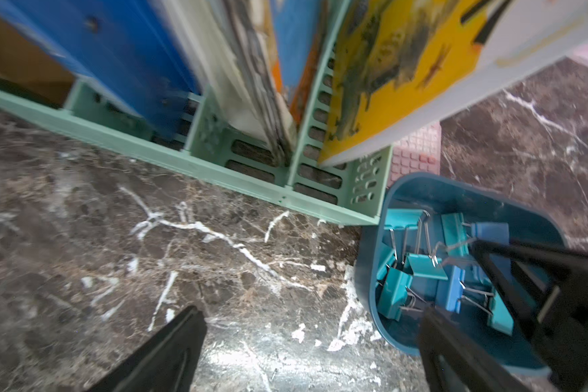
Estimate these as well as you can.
Dragging the teal clip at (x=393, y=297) to the right in the image: away from the centre or toward the centre?
away from the centre
With col = 1 - int(2 * x / width), which index would the teal clip get, column 1 or column 0?
column 0
